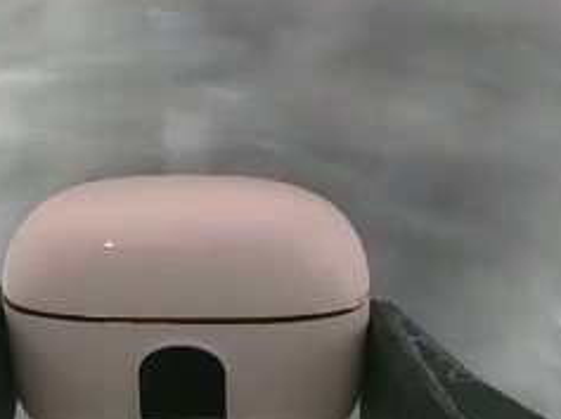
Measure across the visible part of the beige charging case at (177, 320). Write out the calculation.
True size ≈ 5.1 cm
Edges: (8, 320), (368, 320)
Size in pixels = 368 − 8 = 360 px
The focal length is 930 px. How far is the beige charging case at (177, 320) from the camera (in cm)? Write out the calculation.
Depth = focal length × true size / size in pixels = 930 × 5.1 / 360 = 13.2 cm
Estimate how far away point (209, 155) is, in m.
0.177
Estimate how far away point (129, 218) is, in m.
0.129
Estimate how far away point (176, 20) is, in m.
0.169
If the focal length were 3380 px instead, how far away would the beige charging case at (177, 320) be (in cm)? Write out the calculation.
Depth = focal length × true size / size in pixels = 3380 × 5.1 / 360 = 47.9 cm
